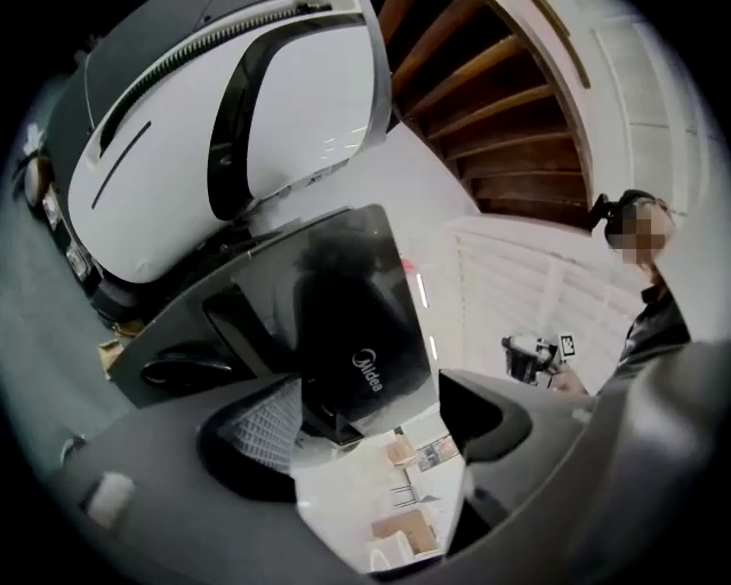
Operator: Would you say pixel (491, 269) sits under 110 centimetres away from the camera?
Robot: no
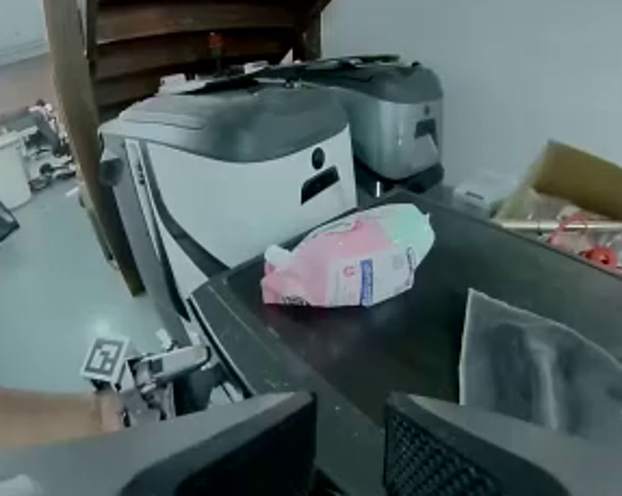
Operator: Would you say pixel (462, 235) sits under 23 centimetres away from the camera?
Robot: no
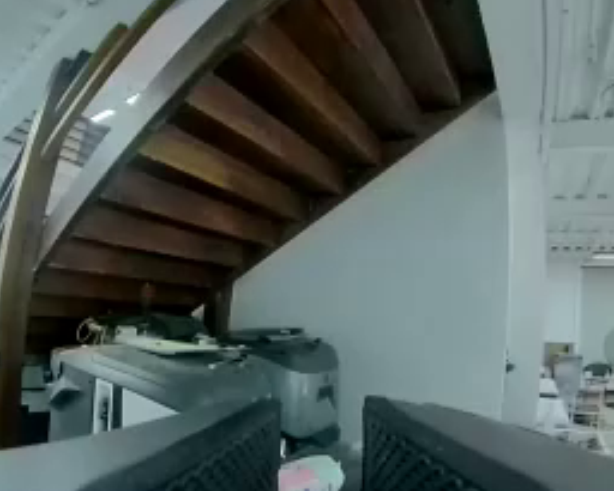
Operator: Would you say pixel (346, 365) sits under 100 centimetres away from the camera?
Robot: no
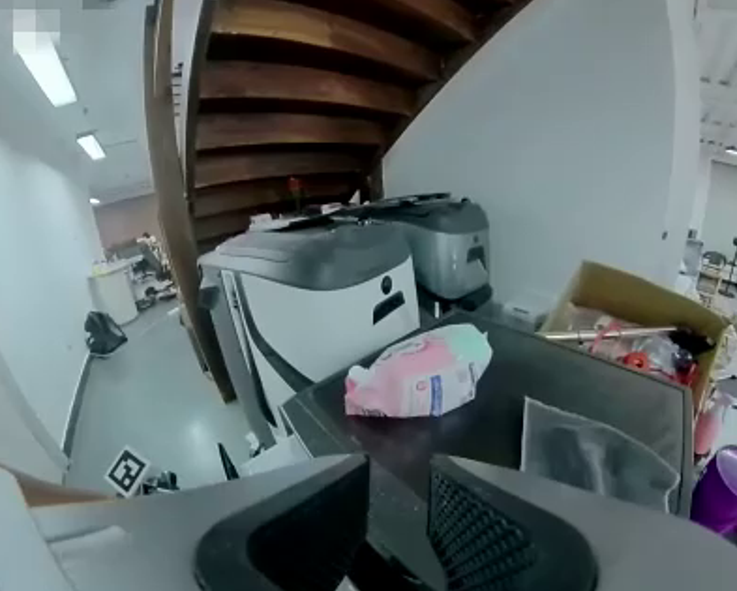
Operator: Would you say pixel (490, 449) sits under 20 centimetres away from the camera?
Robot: no
